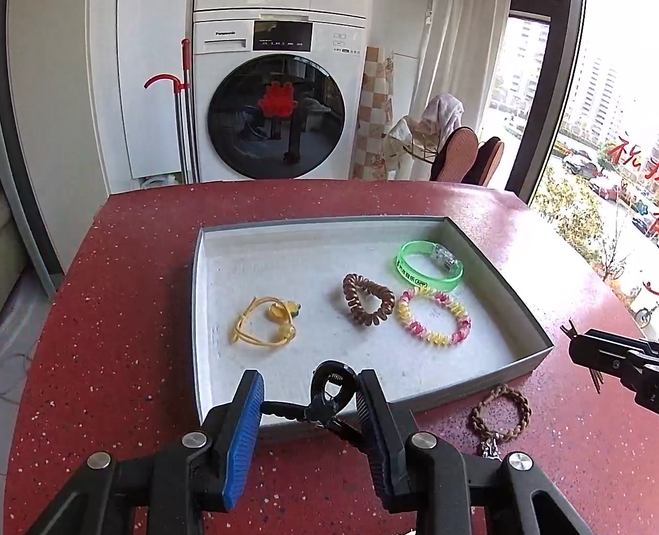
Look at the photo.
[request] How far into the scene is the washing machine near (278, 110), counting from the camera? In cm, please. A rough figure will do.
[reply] 105
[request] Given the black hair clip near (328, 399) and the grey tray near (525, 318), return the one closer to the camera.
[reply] black hair clip
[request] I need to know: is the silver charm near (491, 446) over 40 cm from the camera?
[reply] no
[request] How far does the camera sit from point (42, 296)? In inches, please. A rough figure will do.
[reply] 35
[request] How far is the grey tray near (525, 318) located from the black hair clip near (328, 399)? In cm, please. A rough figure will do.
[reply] 25
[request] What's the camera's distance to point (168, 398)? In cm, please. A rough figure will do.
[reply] 20
